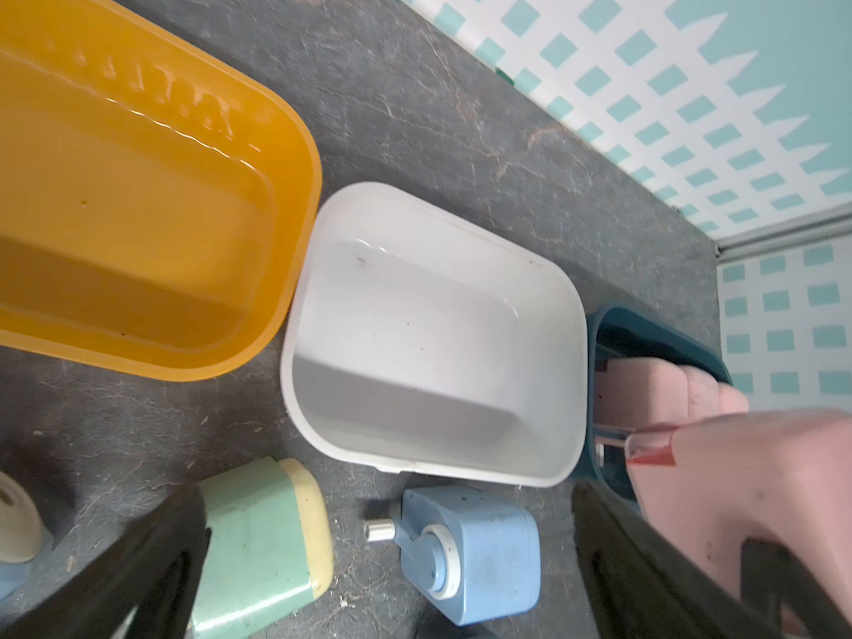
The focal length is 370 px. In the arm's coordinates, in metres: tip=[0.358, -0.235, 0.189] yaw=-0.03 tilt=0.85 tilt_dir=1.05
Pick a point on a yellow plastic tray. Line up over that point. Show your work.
Yellow plastic tray: at (87, 181)
Where the gripper would land: (260, 442)
Gap right in the picture: about -0.113 m
Gap up in the picture: about 0.145 m
Picture right, in the arm's axes = (cos(yaw), sin(yaw)) = (cos(-0.03), sin(-0.03)) = (1.000, -0.030)
Picture up, in the arm's axes = (-sin(yaw), cos(yaw)) = (0.030, 1.000)
Move = gap right * picture right + gap up * picture up = -0.113 * (1.000, -0.030) + 0.145 * (0.030, 1.000) = (-0.109, 0.148) m
Target = tip + move = (0.358, -0.235) + (-0.109, 0.148) = (0.249, -0.087) m
Distance to move = sqrt((-0.109)^2 + 0.148^2) = 0.184 m
Lined up already (within 0.02 m)? 0.184 >= 0.02, so no
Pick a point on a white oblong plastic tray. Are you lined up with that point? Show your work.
White oblong plastic tray: at (433, 357)
Where the gripper would land: (260, 442)
Gap right in the picture: about 0.136 m
Gap up in the picture: about 0.059 m
Picture right, in the arm's axes = (cos(yaw), sin(yaw)) = (cos(-0.03), sin(-0.03)) = (1.000, -0.030)
Picture up, in the arm's axes = (-sin(yaw), cos(yaw)) = (0.030, 1.000)
Move = gap right * picture right + gap up * picture up = 0.136 * (1.000, -0.030) + 0.059 * (0.030, 1.000) = (0.138, 0.055) m
Target = tip + move = (0.358, -0.235) + (0.138, 0.055) = (0.496, -0.180) m
Distance to move = sqrt(0.138^2 + 0.055^2) = 0.149 m
Lined up (within 0.02 m)? 0.149 >= 0.02, so no
